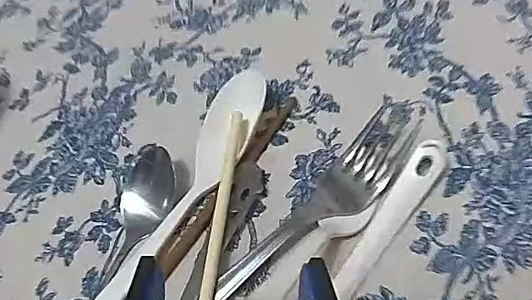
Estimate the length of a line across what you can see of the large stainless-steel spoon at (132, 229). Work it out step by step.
Actual span: about 6.8 cm
Endpoints: (109, 280), (168, 152)
Apparent span = sqrt((168 - 109)^2 + (280 - 152)^2) = 141 px
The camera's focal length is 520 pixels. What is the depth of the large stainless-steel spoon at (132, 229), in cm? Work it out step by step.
Distance = focal length * actual span / apparent span = 520 * 6.8 / 141 = 25.1 cm
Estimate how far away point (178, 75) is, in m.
0.308
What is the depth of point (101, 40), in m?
0.350
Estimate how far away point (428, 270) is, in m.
0.202
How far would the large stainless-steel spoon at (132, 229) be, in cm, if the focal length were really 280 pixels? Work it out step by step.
Distance = focal length * actual span / apparent span = 280 * 6.8 / 141 = 13.5 cm
